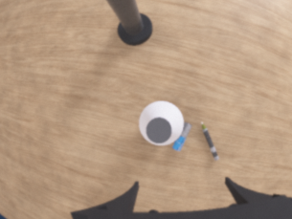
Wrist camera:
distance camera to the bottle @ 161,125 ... 188 mm
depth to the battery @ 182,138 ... 382 mm
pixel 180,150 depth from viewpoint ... 404 mm
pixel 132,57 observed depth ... 412 mm
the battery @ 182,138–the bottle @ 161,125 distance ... 211 mm
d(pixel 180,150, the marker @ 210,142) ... 78 mm
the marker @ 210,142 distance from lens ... 382 mm
